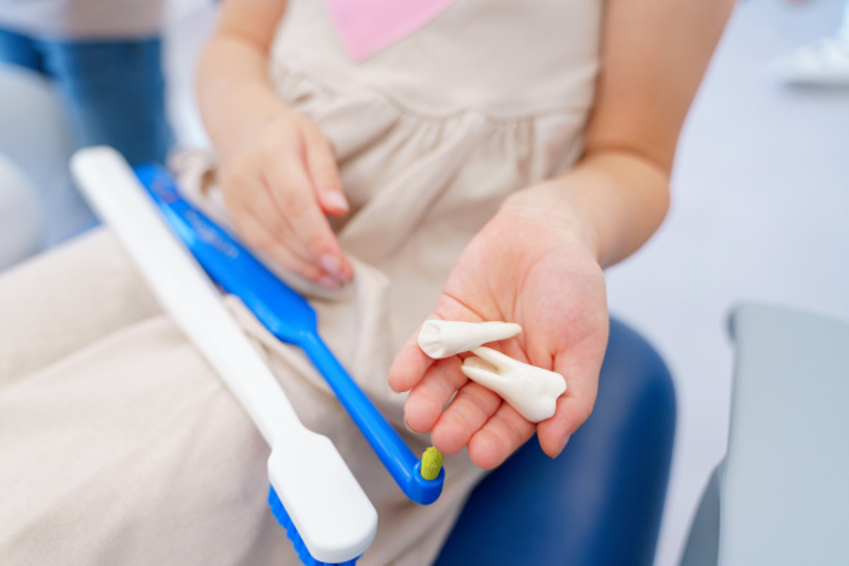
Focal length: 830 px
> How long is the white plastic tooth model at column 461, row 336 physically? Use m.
It comes to about 0.039 m.
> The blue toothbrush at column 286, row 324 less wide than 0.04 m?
yep
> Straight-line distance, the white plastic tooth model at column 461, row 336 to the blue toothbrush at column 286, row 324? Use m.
Best guess: 0.111 m.
